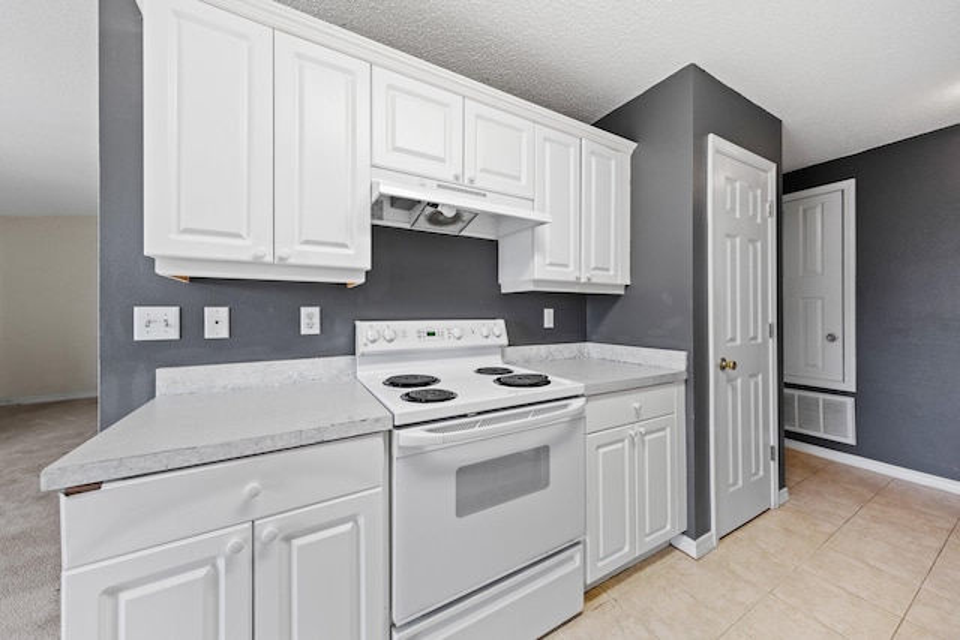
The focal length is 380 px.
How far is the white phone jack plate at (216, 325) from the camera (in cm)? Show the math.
Edges: (216, 306), (216, 339)
True span ≈ 12.8 cm
Span in pixels = 339 - 306 = 33 px
Depth = focal length × true span / span in pixels = 380 × 12.8 / 33 = 147.4 cm
